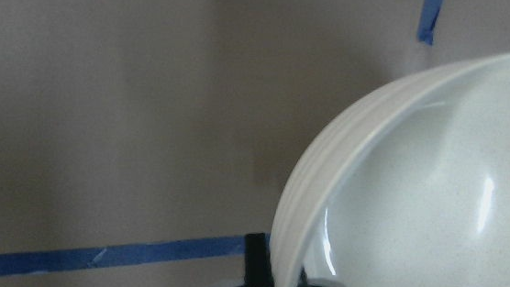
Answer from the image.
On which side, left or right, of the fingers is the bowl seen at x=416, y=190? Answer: right
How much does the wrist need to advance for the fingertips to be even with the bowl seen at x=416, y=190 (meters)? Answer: 0.035 m
